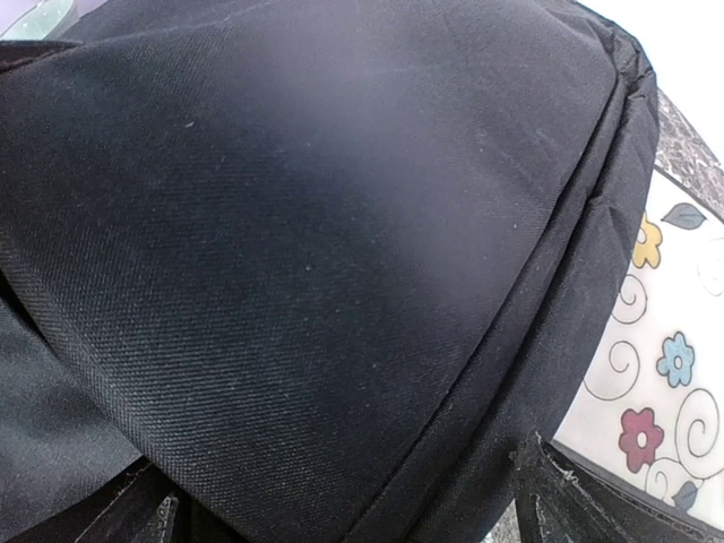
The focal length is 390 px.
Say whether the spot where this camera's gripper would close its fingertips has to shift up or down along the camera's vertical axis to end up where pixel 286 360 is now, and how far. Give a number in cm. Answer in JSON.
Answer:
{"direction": "up", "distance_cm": 3.3}

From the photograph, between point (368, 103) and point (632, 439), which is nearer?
point (368, 103)

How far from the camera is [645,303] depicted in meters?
0.191

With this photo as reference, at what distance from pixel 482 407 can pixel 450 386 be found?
0.012 meters

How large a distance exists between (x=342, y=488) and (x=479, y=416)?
0.134ft

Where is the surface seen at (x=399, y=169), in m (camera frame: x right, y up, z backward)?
(0.013, 0.028, -0.102)

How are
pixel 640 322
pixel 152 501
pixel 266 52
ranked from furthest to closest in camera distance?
1. pixel 640 322
2. pixel 266 52
3. pixel 152 501

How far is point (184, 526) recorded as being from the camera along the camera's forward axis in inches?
2.85

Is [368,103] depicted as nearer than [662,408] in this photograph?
Yes

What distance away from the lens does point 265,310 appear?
0.082 meters

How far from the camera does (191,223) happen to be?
8.1 centimetres

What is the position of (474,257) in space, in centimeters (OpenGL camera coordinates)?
(3.4, 0.4, -10.4)

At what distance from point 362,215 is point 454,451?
6.5 cm

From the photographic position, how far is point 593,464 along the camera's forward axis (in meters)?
0.159

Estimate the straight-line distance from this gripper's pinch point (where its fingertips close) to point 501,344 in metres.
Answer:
0.053

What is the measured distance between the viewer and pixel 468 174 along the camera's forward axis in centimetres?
11.2

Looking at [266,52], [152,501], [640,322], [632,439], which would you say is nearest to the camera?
[152,501]

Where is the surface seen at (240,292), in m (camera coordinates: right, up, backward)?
(-0.024, -0.004, -0.081)

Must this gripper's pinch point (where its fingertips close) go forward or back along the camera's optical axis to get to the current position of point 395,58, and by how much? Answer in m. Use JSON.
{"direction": "forward", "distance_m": 0.021}

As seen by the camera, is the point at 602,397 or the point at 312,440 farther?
the point at 602,397

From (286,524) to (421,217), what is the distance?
82 millimetres

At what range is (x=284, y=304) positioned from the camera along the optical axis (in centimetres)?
8.3

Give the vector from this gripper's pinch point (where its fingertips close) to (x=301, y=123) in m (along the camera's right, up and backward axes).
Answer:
(-0.014, 0.091, -0.003)

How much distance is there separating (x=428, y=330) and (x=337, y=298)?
0.024 m

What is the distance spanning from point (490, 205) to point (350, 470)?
0.276ft

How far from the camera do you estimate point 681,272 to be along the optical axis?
0.197m

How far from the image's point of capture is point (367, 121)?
10.3 centimetres
